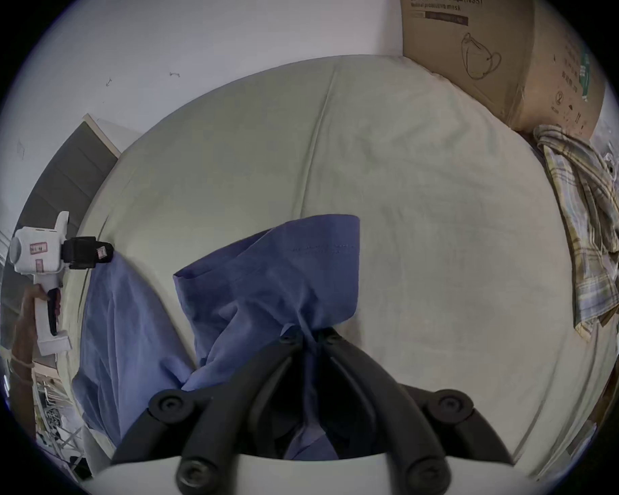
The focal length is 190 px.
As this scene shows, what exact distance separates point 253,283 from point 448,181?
197 mm

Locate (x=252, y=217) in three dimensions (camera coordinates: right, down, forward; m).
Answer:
(-0.051, -0.027, 0.167)

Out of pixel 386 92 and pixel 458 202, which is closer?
pixel 458 202

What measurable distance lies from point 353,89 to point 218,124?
0.870 ft

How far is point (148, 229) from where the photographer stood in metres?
0.204

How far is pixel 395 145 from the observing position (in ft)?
0.582

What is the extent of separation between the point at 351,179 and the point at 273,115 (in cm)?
20.3

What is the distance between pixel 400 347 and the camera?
0.329 feet

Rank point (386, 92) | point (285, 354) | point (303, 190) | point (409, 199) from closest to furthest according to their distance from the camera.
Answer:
point (285, 354) → point (409, 199) → point (303, 190) → point (386, 92)

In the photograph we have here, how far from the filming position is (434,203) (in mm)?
138

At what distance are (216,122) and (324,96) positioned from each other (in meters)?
0.221

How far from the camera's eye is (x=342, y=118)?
21.6cm

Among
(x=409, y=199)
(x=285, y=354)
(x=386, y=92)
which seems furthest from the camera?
(x=386, y=92)

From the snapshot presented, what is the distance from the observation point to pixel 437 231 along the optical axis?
0.420 feet

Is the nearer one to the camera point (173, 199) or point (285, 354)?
point (285, 354)

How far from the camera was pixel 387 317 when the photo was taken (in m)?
0.110

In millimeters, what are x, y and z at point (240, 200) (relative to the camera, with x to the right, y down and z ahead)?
(-69, -47, 180)

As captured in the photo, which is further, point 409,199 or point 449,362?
point 409,199

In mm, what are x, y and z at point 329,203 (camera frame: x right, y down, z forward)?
(17, -36, 156)

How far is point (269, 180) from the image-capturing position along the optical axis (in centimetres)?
18.4

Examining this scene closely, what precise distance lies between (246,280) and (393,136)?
215 millimetres

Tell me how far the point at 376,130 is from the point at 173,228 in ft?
0.877

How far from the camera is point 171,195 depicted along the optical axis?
221 millimetres
